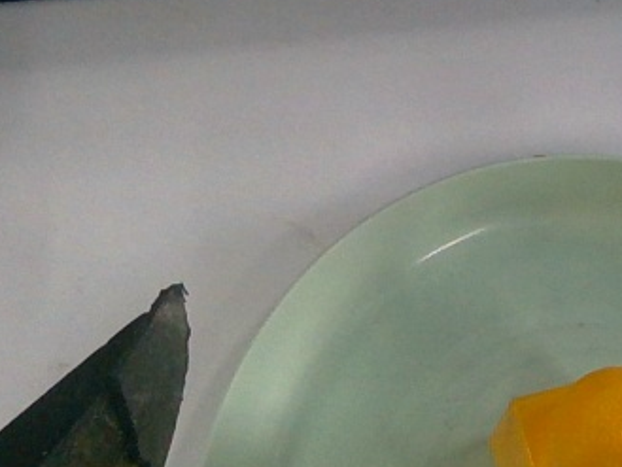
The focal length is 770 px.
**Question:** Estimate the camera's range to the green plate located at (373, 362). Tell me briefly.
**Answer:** The camera is separated from the green plate located at (373, 362) by 0.196 meters.

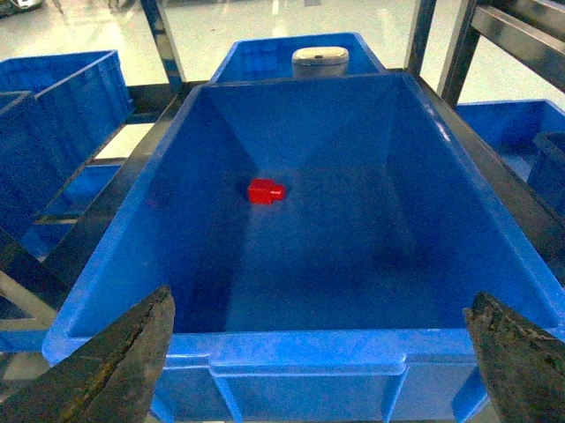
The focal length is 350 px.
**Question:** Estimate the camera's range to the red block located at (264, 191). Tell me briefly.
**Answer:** The camera is separated from the red block located at (264, 191) by 0.596 meters.

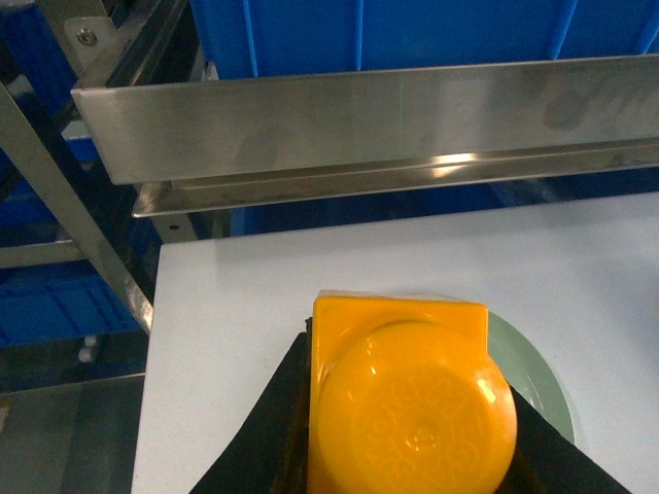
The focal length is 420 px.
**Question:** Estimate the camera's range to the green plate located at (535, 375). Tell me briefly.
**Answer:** The camera is separated from the green plate located at (535, 375) by 0.324 meters.

